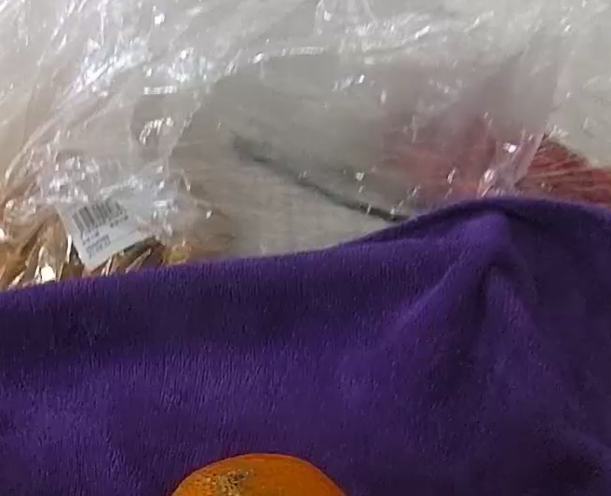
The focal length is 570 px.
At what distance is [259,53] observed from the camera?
0.19m

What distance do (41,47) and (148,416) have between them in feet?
0.60

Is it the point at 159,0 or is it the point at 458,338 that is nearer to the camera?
the point at 458,338

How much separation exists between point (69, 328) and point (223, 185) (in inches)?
2.97

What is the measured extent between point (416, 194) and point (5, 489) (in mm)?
178

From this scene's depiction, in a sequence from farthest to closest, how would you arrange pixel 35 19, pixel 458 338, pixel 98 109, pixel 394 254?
pixel 35 19, pixel 98 109, pixel 394 254, pixel 458 338

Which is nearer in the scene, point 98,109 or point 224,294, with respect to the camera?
point 224,294

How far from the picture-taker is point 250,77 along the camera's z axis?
0.623ft

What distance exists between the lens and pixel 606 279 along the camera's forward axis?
0.18 metres

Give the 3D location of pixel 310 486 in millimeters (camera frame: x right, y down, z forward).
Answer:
(1, 44, 101)

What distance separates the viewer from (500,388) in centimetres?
14.6

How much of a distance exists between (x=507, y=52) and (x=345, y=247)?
0.275 feet

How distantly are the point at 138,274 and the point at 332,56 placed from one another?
0.10 metres

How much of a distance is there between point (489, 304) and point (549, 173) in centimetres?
9.1

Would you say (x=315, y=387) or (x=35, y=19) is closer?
(x=315, y=387)

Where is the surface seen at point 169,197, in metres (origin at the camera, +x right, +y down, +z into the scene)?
(-0.048, -0.019, 0.202)

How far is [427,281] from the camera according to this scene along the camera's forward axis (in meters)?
0.18

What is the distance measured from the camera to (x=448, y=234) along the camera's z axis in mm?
191

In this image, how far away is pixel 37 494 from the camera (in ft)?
0.48

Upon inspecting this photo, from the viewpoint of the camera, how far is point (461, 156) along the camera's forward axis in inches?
8.11

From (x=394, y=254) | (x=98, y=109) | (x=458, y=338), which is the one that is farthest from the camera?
(x=98, y=109)

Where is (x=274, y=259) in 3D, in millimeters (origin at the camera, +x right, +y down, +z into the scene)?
(-10, 4, 184)

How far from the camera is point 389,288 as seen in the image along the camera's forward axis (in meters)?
0.18
